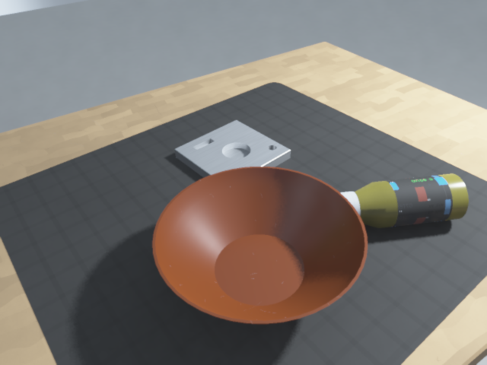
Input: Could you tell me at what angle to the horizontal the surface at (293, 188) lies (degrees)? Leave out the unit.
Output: 51
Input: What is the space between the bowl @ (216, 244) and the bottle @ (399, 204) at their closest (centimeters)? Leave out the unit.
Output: 1.5
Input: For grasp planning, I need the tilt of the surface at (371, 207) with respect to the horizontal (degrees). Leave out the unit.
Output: 54
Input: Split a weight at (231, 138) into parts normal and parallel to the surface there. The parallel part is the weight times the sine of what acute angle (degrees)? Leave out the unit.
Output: 1
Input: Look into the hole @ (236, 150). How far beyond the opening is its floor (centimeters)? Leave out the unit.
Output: 0.8
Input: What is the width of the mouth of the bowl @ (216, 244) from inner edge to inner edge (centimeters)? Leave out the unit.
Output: 16.0
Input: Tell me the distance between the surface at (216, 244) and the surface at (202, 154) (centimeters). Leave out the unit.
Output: 14.0
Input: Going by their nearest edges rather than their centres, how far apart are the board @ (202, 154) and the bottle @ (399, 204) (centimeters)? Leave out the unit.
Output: 9.6
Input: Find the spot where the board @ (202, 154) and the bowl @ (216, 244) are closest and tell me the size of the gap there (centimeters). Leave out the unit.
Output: 4.3
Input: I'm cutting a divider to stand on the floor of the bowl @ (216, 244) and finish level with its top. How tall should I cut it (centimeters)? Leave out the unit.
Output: 4.6
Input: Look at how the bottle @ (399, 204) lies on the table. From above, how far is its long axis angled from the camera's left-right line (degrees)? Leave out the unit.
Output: 7
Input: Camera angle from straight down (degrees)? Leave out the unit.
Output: 51
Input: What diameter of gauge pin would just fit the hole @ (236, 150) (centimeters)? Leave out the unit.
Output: 3.4
